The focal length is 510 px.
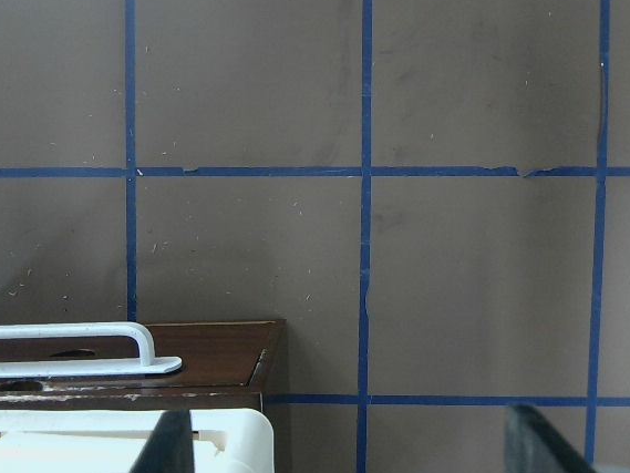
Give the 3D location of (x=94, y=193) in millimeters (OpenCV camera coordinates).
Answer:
(-230, -45, 532)

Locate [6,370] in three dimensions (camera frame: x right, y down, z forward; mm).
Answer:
(-225, 98, 371)

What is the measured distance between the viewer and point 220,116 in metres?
0.526

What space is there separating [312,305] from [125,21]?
349 millimetres

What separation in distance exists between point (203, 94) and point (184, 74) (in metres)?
0.028

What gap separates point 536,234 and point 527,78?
0.159 metres

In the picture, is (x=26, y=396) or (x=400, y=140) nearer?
(x=26, y=396)

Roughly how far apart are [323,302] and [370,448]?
0.535ft

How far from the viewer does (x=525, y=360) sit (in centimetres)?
54.1

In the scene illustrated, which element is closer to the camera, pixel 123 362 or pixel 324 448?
pixel 123 362

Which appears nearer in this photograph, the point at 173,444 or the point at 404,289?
the point at 173,444

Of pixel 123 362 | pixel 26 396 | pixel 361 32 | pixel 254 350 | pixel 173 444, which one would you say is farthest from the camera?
pixel 361 32

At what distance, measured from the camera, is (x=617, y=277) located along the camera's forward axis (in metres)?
0.535

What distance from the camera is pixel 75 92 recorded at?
20.69 inches

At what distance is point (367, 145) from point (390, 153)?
2.5 cm

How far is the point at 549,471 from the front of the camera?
0.120 metres

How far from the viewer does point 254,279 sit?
537 mm

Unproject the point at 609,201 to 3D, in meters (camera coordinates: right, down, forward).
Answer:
(0.301, -0.036, 0.530)

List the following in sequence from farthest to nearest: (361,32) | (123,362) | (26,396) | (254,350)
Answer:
1. (361,32)
2. (254,350)
3. (123,362)
4. (26,396)

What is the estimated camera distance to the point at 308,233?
53.4cm

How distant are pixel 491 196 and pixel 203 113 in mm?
307

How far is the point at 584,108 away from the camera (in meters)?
0.524

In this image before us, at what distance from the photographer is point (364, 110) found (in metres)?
0.525
